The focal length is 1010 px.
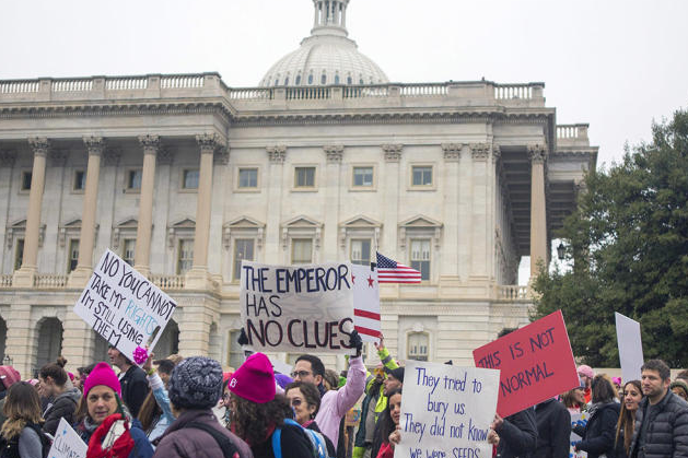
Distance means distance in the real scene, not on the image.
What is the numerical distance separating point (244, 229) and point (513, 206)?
21.4m

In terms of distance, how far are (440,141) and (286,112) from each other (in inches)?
335

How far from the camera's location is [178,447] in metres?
5.59

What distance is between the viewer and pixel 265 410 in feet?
21.3

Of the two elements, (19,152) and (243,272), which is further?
(19,152)

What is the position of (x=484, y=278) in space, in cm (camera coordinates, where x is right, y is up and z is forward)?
(714, -251, 5159)

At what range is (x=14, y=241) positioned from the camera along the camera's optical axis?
56.7 m

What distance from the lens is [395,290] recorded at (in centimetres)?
5178

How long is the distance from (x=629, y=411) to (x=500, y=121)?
43.8m

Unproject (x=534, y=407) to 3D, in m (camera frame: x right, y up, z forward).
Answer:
(1.90, -1.78, 10.08)

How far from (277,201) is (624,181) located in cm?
2081

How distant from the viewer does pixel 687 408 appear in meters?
9.27

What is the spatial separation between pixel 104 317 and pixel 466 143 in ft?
137

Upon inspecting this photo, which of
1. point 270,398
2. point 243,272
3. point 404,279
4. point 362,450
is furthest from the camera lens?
point 404,279

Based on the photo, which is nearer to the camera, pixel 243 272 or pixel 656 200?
pixel 243 272

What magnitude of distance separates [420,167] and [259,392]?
4762 cm

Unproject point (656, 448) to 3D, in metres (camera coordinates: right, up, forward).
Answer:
(2.86, -2.01, 9.26)

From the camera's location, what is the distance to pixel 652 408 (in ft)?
31.2

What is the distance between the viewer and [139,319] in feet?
40.2

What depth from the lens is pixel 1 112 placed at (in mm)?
55647

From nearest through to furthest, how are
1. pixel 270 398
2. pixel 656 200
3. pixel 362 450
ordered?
pixel 270 398
pixel 362 450
pixel 656 200

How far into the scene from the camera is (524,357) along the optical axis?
929 cm
